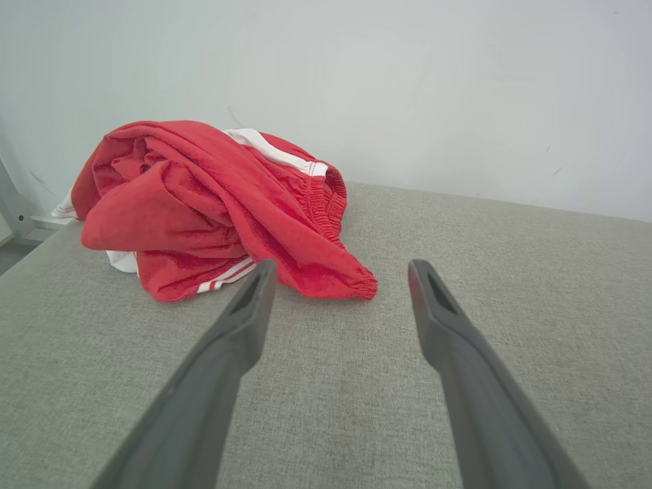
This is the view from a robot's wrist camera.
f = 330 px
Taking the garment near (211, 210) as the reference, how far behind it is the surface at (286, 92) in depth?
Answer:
~31.1 cm
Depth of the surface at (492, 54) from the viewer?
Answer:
~45.5 cm
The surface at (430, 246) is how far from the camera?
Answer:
~30.5 cm
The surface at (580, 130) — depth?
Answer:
~49.6 cm
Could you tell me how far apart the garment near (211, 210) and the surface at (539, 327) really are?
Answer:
~24.4 cm
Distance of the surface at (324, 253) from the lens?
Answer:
~22.3 cm
